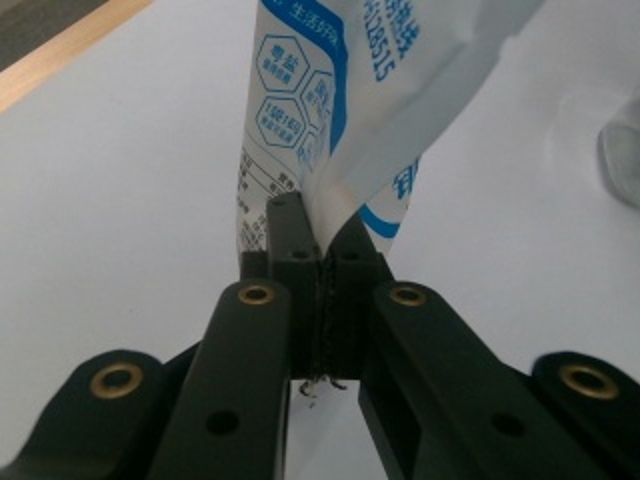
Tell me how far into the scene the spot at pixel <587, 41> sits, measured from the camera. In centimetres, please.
34

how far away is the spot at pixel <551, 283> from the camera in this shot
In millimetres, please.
241

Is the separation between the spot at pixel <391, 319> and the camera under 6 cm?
No.

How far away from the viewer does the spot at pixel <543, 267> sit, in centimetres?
25

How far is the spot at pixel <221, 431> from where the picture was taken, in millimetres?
53

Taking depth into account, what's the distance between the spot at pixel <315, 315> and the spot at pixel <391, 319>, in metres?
0.02

